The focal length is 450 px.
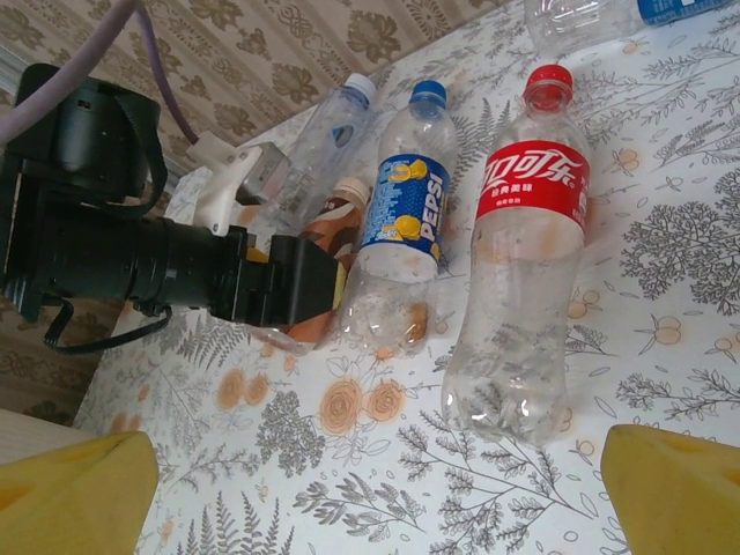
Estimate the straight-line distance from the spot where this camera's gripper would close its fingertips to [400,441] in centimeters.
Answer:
21.2

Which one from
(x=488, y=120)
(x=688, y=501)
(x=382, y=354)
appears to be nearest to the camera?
(x=688, y=501)

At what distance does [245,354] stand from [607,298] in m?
0.33

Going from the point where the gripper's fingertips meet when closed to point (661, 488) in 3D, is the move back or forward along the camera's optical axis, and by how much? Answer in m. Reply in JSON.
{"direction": "back", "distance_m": 0.018}

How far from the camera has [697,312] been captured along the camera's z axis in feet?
0.73

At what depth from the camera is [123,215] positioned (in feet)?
0.85

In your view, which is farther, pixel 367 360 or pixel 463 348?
pixel 367 360

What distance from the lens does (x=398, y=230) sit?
30.1cm

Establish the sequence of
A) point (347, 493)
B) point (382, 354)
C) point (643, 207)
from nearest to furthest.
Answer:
point (643, 207) < point (347, 493) < point (382, 354)

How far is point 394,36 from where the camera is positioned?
0.53 m

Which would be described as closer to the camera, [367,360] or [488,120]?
[367,360]

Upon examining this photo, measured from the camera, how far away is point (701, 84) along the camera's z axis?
27.4 cm

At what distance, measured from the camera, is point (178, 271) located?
27.9 centimetres

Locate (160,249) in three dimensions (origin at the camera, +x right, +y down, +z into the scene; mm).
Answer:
(-128, -17, 271)

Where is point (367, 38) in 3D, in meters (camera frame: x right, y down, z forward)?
(-0.008, -0.288, 0.541)

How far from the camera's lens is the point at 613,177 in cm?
28.3

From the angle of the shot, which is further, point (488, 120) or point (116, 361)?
point (116, 361)

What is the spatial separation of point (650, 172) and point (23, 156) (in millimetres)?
342

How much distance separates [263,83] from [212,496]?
0.52m

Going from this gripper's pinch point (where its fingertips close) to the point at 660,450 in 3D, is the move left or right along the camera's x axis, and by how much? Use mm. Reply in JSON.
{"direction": "right", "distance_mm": 48}

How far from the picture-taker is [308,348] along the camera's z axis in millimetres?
383

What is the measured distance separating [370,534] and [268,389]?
0.533ft

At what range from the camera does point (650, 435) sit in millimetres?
82

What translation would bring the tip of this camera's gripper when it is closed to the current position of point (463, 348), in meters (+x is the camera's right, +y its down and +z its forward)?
(0.048, 0.004, 0.155)

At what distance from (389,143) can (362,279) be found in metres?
0.12

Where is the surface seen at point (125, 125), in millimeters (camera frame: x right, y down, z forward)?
(-134, -82, 242)

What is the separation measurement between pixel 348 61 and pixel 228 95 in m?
0.20
